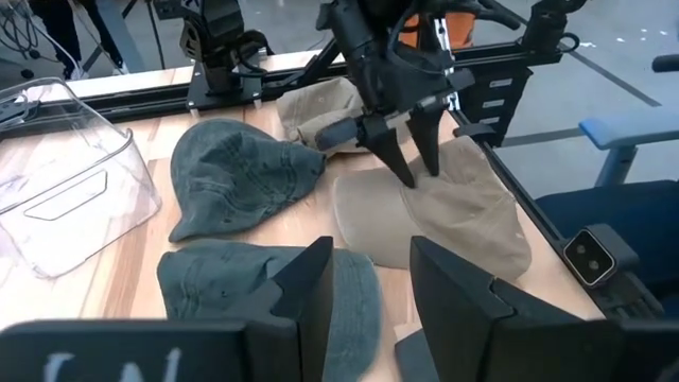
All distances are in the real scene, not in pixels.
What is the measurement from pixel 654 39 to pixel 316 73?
338.4 cm

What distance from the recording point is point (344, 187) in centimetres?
41.3

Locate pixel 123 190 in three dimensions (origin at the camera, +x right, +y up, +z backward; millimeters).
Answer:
(-249, 4, -389)

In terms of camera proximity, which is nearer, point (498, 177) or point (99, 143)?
point (498, 177)

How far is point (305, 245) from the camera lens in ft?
1.279

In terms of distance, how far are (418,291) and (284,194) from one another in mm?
357

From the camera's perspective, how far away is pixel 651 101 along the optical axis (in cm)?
207.9

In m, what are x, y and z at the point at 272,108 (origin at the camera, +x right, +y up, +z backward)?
(-0.121, 0.147, -0.592)

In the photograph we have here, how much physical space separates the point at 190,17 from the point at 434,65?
14.75 inches

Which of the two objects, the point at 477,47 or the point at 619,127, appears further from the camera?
the point at 619,127

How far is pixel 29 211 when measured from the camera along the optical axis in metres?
0.328

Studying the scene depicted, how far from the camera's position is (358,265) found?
0.332m

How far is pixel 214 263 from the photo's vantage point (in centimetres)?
31.3

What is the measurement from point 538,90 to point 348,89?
6.923 feet

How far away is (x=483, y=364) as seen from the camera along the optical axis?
6.3 centimetres

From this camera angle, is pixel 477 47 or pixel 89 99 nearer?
pixel 89 99

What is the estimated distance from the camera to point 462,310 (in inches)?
2.75
